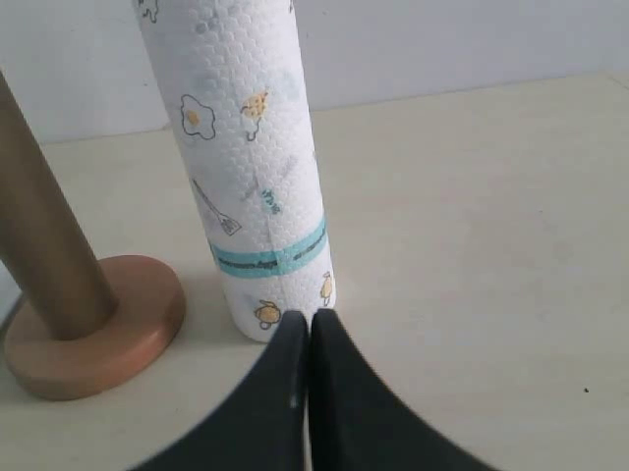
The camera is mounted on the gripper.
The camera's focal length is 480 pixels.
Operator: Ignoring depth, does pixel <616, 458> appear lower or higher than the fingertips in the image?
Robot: Pixel <616, 458> is lower in the image.
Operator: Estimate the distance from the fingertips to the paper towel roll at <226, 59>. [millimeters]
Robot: About 163 mm straight-line.
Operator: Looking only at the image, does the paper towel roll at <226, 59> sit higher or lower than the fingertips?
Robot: In the image, the paper towel roll at <226, 59> appears higher than the fingertips.
